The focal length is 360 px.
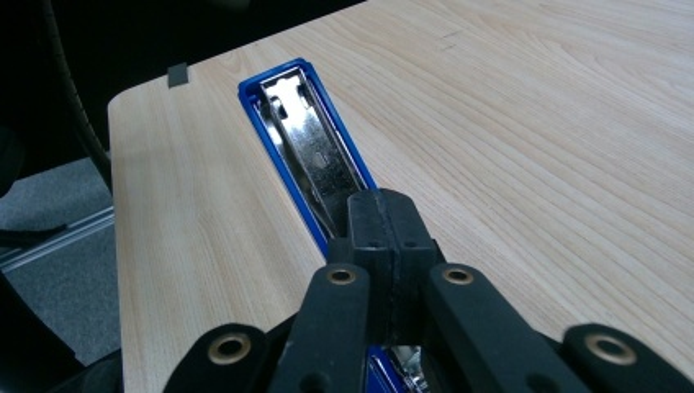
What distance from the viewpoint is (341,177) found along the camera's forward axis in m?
0.103

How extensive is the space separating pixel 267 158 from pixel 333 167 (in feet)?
0.519

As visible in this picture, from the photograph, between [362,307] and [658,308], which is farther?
[658,308]

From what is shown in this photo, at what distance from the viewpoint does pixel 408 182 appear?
0.697 ft

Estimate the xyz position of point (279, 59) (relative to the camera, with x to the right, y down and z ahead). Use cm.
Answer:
(-6.8, -13.8, 35.8)

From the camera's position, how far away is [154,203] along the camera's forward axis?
0.773 feet

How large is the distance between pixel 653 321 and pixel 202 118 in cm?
31.6

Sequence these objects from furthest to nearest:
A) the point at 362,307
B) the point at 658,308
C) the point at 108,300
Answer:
the point at 108,300 > the point at 658,308 > the point at 362,307

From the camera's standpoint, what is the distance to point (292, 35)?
39.7cm

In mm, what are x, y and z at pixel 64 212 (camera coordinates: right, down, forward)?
(-987, 56, 1236)

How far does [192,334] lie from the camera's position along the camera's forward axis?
0.548ft

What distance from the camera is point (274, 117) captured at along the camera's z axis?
0.319 feet

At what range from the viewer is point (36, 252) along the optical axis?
111.6cm

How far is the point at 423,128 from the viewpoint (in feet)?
0.806

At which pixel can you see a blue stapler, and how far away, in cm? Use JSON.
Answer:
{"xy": [282, 99], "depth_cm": 9.8}

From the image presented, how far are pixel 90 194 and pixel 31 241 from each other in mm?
239

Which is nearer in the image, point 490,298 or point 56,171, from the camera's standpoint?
point 490,298

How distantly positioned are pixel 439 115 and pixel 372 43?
142 mm
